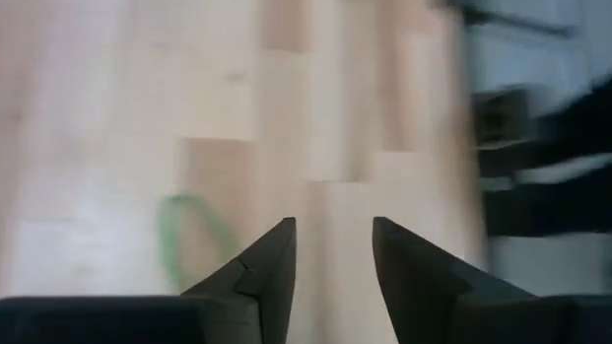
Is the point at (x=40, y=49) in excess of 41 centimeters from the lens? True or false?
False.
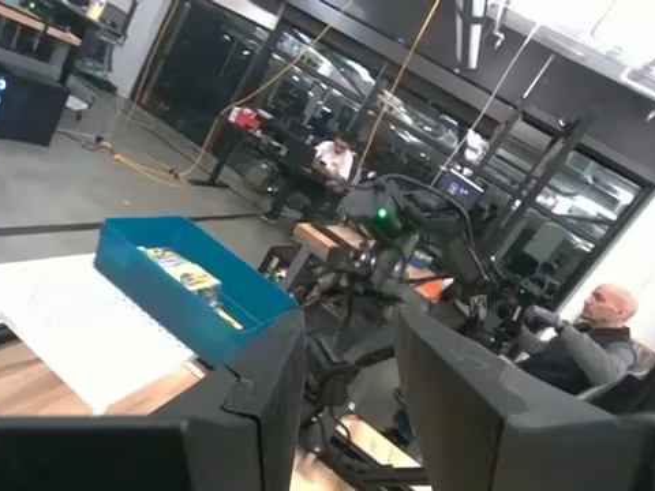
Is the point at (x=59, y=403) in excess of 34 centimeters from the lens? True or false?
True.
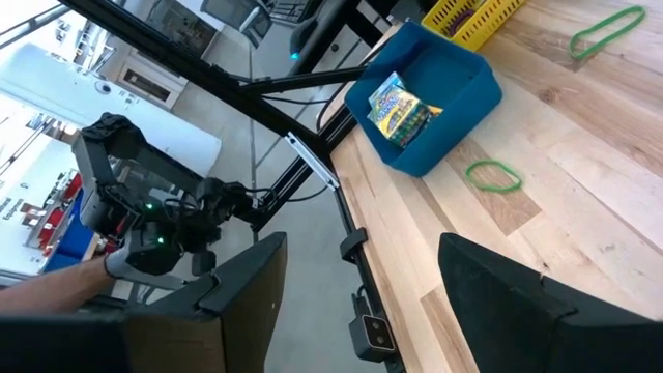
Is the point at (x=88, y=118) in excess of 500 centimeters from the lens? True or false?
False.
